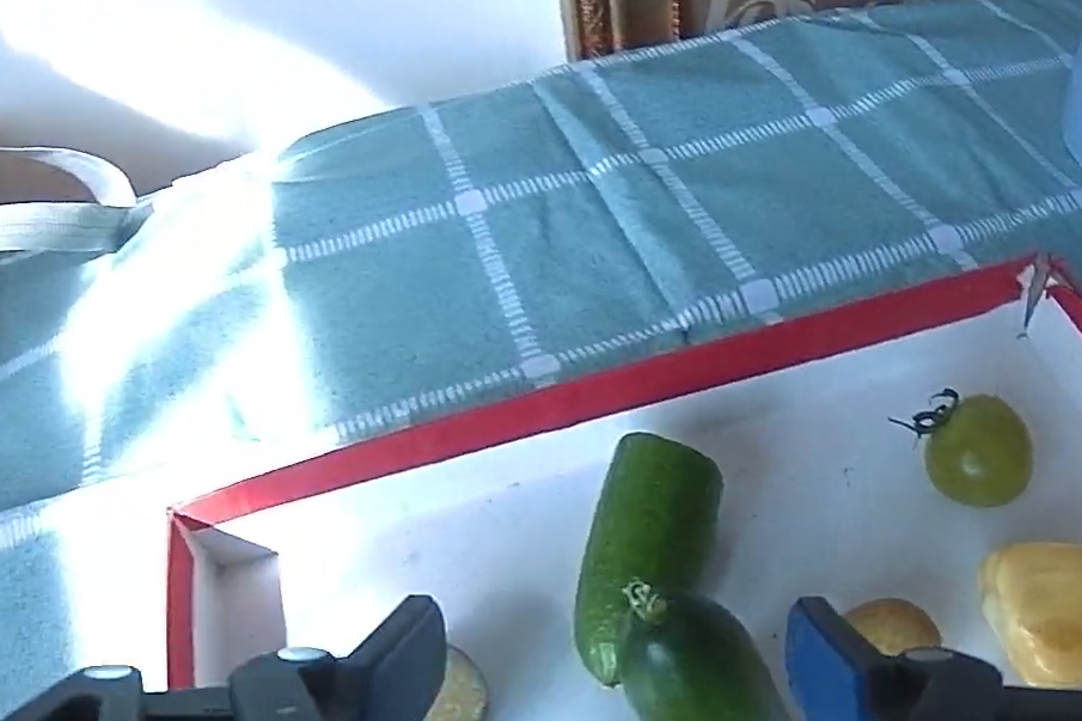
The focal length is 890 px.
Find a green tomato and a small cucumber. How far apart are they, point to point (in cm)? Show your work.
Green tomato: pixel (973, 450), depth ≈ 25.5 cm
Small cucumber: pixel (654, 525), depth ≈ 24.1 cm
Difference across the image ≈ 10.0 cm
Depth difference = 25.5 - 24.1 = 1.4 cm
Total distance = √(difference across the image² + depth difference²) = √(10.0² + 1.4²) = 10.1 cm
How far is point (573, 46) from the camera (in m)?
0.510
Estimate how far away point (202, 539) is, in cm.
26.2
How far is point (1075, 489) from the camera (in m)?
0.270
